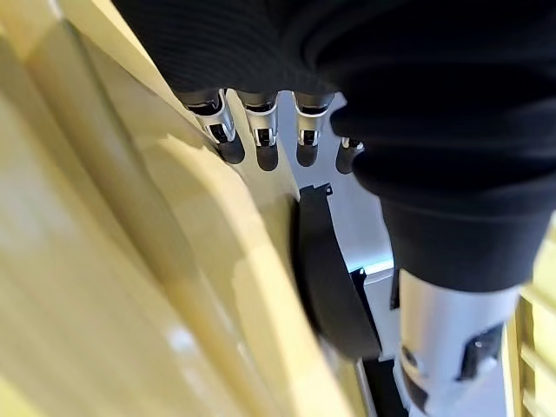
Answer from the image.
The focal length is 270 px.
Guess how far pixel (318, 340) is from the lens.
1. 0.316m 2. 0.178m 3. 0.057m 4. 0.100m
2.

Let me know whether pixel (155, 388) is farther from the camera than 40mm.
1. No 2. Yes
2.

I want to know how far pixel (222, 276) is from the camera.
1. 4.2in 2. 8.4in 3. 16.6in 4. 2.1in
1.

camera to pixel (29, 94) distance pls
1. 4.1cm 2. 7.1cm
2.

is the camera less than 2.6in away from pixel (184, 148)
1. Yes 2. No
2.

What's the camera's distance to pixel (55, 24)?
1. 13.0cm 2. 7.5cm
2.

